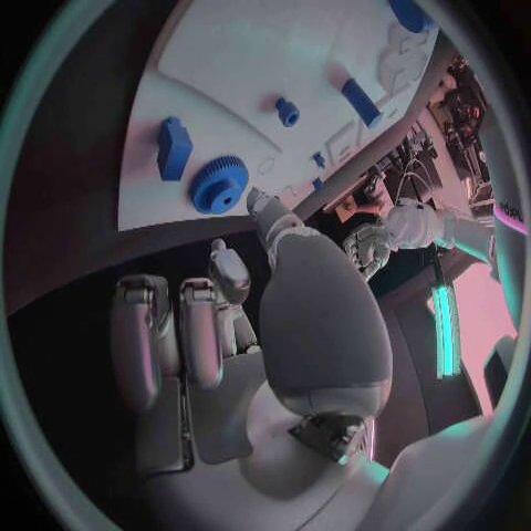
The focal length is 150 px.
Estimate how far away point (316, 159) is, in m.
0.203
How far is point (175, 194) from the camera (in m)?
0.117
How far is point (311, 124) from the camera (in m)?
0.129
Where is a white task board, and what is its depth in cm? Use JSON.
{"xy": [227, 99], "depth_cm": 6.7}
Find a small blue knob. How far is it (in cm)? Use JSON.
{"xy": [288, 113], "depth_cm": 7.8}
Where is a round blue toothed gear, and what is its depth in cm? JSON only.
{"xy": [220, 185], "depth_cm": 12.0}
